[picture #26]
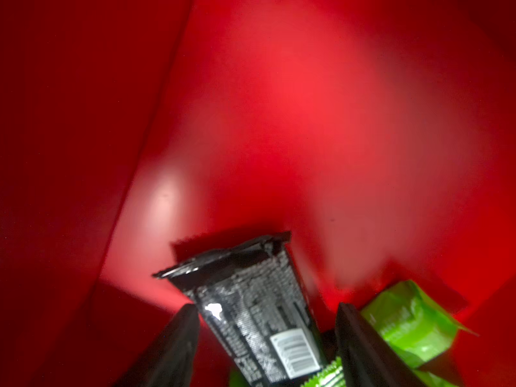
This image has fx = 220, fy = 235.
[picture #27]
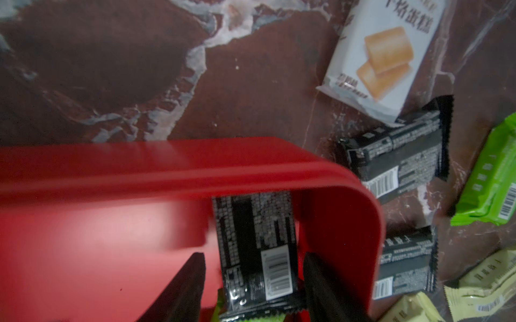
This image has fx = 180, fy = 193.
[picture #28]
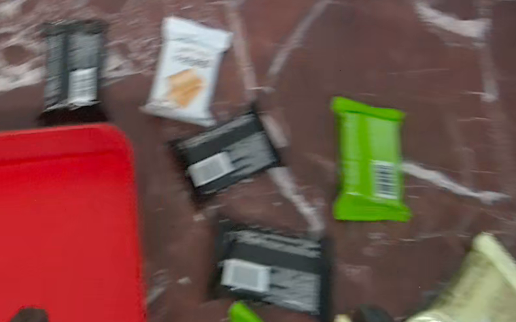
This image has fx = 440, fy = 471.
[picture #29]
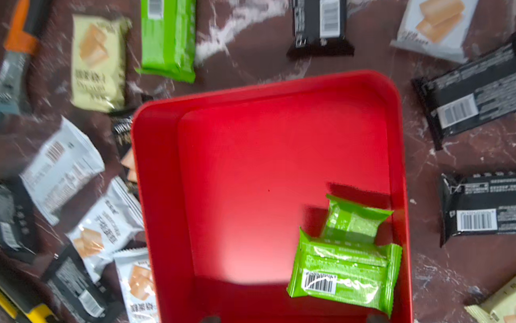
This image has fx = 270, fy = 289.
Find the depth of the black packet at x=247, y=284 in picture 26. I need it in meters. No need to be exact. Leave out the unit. 0.08
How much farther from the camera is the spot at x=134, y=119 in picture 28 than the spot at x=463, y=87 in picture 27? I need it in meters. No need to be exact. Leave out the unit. 0.21
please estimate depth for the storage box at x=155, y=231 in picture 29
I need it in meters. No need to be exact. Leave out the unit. 0.22
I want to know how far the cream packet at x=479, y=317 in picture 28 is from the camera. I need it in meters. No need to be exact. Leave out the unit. 0.33
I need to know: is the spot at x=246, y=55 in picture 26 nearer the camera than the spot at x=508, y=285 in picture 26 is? yep
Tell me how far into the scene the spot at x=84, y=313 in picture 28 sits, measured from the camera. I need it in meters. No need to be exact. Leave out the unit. 0.29
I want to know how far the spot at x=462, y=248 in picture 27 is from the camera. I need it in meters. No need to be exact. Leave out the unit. 0.17
